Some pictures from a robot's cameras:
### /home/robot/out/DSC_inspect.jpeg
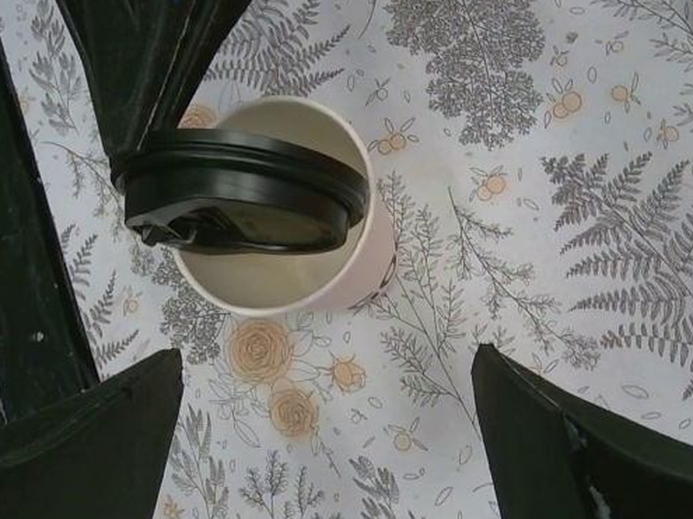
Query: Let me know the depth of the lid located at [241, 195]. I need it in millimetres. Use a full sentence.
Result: In this image, the depth of the lid located at [241, 195] is roughly 160 millimeters.
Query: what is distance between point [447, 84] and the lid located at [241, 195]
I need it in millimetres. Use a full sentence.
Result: The distance separating point [447, 84] and the lid located at [241, 195] is roughly 203 millimeters.
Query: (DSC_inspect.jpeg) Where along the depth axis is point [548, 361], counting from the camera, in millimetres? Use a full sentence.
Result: Looking through the camera, point [548, 361] is about 286 millimeters away.
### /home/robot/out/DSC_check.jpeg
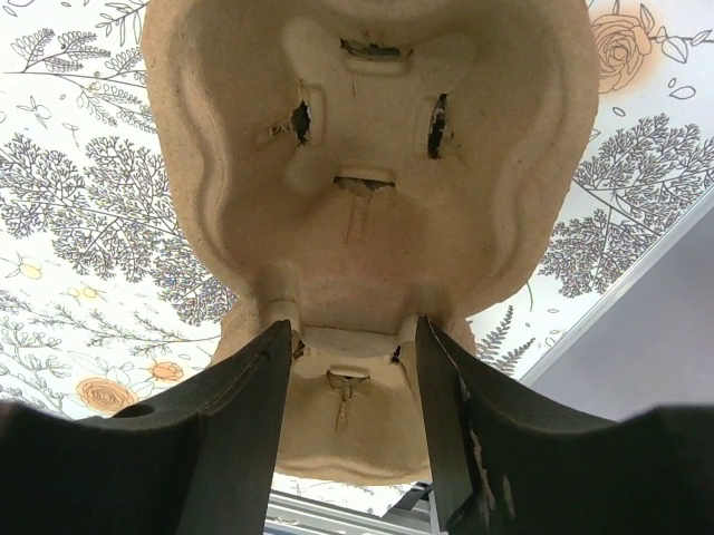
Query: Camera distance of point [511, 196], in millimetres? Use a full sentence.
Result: The camera's distance to point [511, 196] comes out to 114 millimeters.
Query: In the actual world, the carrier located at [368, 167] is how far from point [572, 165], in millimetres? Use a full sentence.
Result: The carrier located at [368, 167] and point [572, 165] sit about 71 millimeters from each other.
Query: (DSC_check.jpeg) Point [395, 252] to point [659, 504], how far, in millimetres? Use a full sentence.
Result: Point [659, 504] lies at a distance from point [395, 252] of about 115 millimeters.
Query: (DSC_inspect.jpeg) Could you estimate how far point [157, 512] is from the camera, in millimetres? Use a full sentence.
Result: Measured from the camera, point [157, 512] is 320 millimeters away.
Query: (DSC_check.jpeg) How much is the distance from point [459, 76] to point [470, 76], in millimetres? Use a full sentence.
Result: The direct distance between point [459, 76] and point [470, 76] works out to 6 millimeters.
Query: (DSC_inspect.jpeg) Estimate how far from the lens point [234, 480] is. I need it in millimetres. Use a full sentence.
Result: Measured from the camera, point [234, 480] is 313 millimeters away.
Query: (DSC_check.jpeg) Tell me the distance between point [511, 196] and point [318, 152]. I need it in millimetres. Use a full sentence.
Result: The real-world distance between point [511, 196] and point [318, 152] is approximately 69 millimeters.
